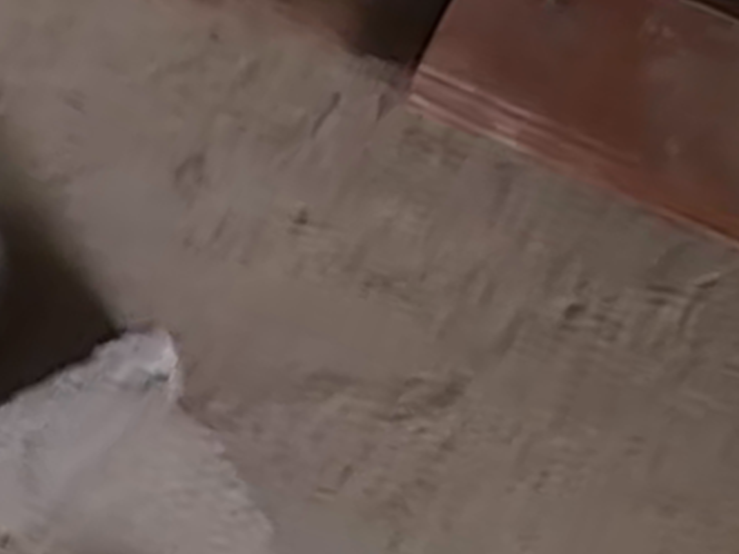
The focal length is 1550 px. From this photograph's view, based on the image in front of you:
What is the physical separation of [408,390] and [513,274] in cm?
6.6

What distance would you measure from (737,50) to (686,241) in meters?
0.082

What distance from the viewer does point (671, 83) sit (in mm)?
640

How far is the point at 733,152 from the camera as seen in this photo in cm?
62.5

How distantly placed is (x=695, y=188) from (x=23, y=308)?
27.4 centimetres

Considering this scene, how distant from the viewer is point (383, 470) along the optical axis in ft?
1.999

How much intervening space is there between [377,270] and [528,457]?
0.098 metres

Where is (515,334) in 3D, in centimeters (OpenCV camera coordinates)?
(5.9, 2.3, 63.5)

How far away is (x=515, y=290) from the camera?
2.098 ft

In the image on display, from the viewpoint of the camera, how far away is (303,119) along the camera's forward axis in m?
0.680

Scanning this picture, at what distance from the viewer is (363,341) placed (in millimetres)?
632

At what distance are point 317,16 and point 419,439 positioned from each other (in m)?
0.200

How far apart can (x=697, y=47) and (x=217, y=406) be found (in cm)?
24.6

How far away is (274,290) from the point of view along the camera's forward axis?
64.1 cm

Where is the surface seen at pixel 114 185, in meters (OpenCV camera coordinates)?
(-0.108, -0.039, 0.650)

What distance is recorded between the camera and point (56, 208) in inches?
25.40

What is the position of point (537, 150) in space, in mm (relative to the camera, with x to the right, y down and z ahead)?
(68, -52, 632)

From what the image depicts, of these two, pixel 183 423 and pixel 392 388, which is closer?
pixel 183 423

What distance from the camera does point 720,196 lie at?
0.612 metres
